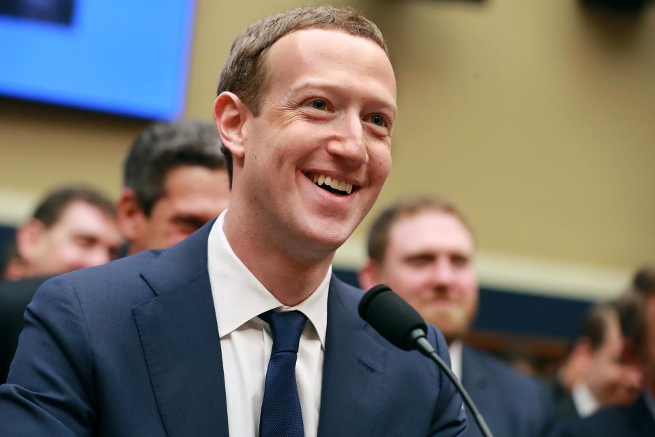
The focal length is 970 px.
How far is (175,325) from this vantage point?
6.40ft

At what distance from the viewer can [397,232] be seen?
408 centimetres

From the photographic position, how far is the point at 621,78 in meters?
7.33

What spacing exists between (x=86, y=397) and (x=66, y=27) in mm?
4786

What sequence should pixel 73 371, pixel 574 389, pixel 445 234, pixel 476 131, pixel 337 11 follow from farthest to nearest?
pixel 476 131, pixel 574 389, pixel 445 234, pixel 337 11, pixel 73 371

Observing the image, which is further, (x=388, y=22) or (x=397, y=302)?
(x=388, y=22)

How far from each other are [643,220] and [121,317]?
6183 mm

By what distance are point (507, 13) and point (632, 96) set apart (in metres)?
1.18

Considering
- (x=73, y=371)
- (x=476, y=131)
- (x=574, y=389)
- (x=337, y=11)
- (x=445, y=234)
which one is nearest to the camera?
(x=73, y=371)

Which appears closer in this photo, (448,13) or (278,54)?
(278,54)

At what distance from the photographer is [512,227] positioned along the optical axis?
282 inches

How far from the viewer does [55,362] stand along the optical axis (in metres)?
1.78

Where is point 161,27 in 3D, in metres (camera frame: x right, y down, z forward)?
(-1.09, -1.25, 6.33)

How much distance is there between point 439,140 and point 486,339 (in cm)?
152

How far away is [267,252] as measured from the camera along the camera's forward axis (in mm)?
2061

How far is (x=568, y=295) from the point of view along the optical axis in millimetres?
7129

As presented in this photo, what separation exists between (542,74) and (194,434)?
5864mm

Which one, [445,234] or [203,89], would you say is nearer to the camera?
[445,234]

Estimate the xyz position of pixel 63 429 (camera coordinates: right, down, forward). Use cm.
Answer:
(-47, 37, 171)

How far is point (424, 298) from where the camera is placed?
3.87 metres

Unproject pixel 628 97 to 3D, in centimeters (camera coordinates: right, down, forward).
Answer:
(228, -91, 736)

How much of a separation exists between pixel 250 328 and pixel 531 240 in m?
5.43

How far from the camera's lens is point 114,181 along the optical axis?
6371 mm
